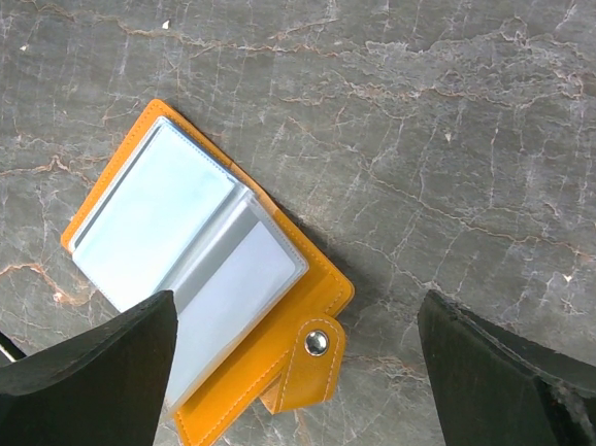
Question: Would you say the orange-tan wallet-style card holder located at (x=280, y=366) is less than 80 millimeters from the gripper's fingertips?
A) No B) Yes
Answer: B

